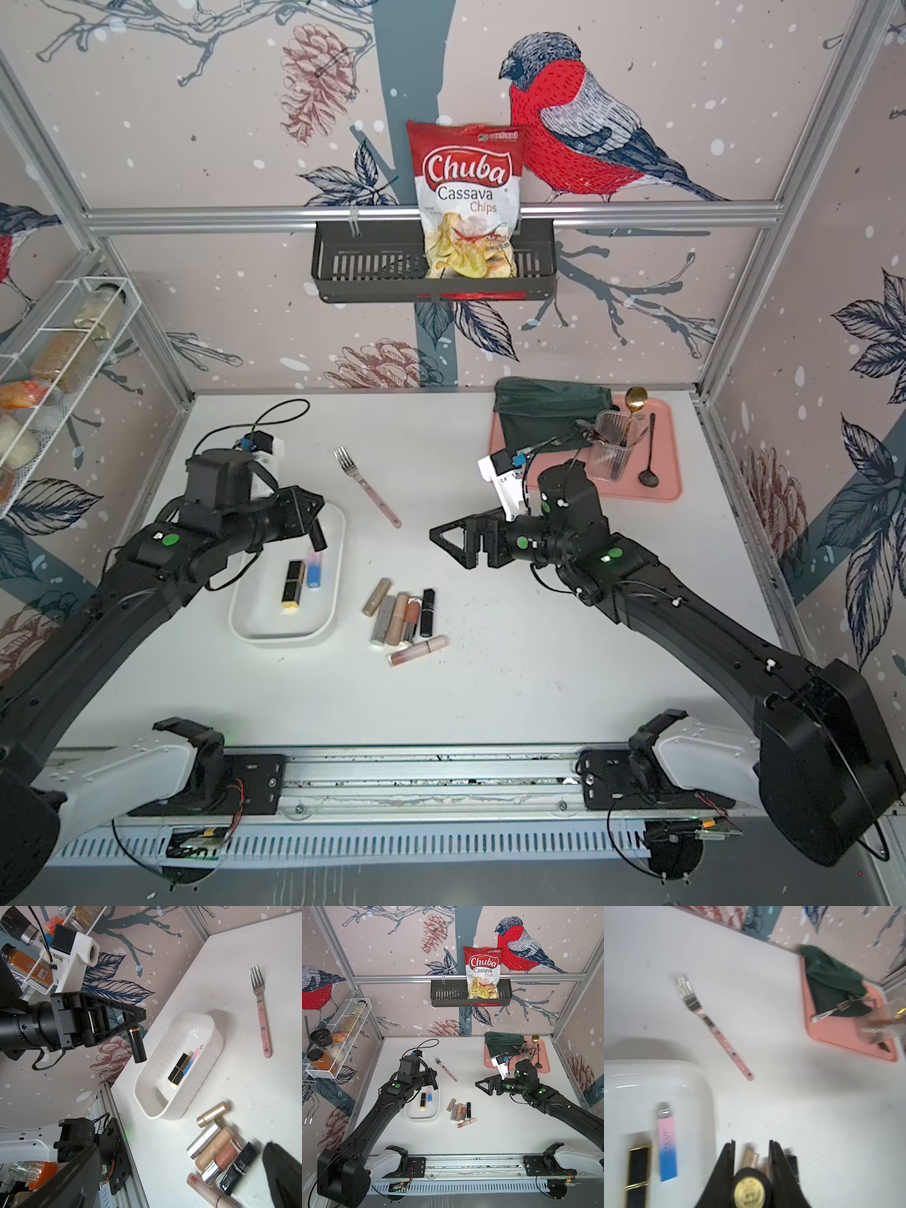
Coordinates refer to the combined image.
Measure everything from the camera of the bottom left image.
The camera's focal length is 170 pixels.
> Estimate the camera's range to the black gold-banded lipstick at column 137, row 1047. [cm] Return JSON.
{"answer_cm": 26.4}
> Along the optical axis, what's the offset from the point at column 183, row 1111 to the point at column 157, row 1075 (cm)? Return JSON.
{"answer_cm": 11.4}
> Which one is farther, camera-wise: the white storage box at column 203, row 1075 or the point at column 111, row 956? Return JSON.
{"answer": "point at column 111, row 956"}
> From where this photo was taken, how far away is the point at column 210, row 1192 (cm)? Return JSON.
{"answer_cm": 24.7}
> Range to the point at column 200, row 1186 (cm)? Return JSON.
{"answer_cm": 26.1}
